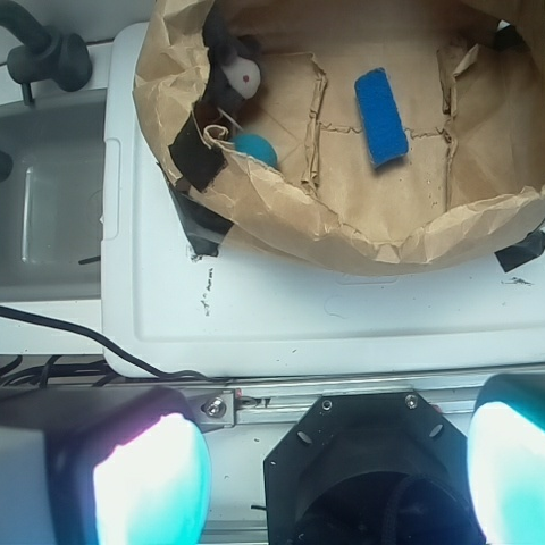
How wide should I open the fingers to get around the sponge near (382,117)? No need to be exact.
Answer:
3 centimetres
How far from the camera would you say the sponge near (382,117) is? No need to be exact.
Answer:
28 centimetres
Say which is more distant from the camera: the toy near (242,70) or the grey sink near (35,217).
Answer:
The grey sink
The sponge near (382,117) and the white lid near (376,312): distance? No need to be exact.
Answer:
15 centimetres
Checking: how far is the white lid near (376,312) from my camera right now? No need to be exact.
Answer:
28 centimetres
